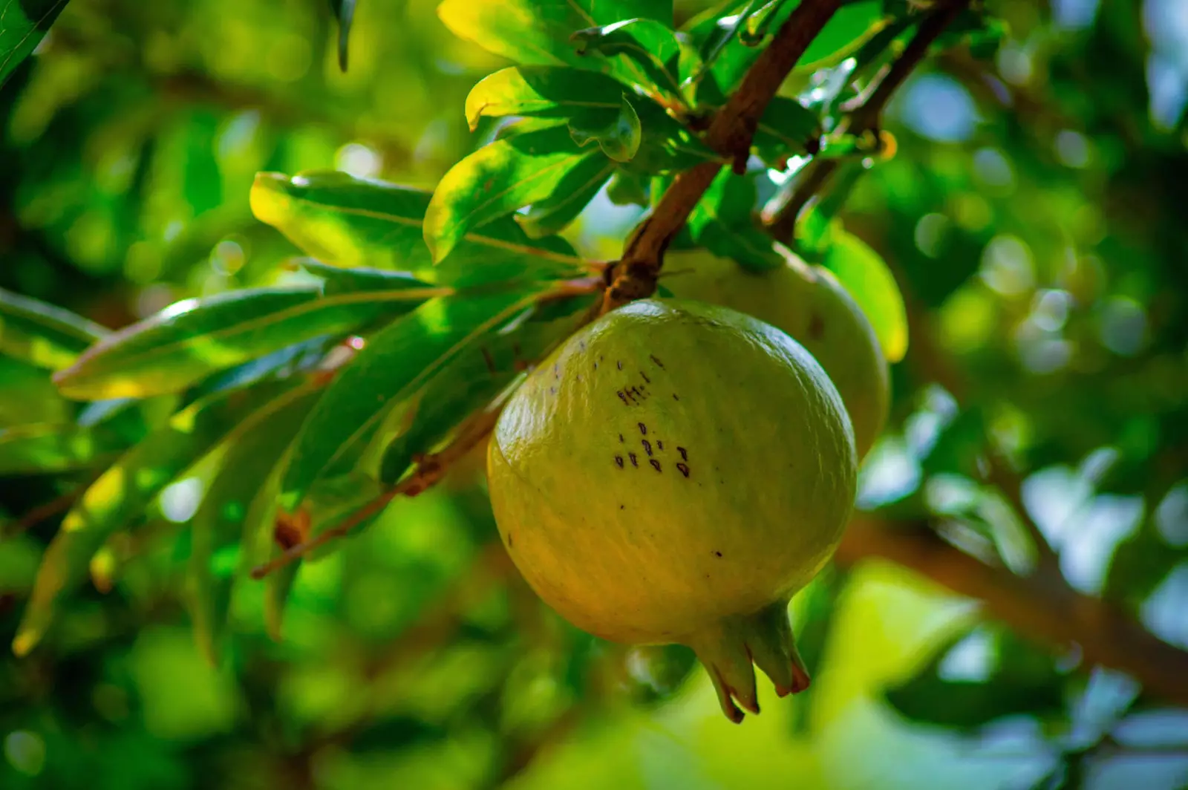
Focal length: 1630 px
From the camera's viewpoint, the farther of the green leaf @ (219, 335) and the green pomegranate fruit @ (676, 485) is the green leaf.
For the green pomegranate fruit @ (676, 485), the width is 7cm.
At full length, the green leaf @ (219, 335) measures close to 9cm.
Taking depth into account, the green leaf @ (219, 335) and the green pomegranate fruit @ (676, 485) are 13cm apart.
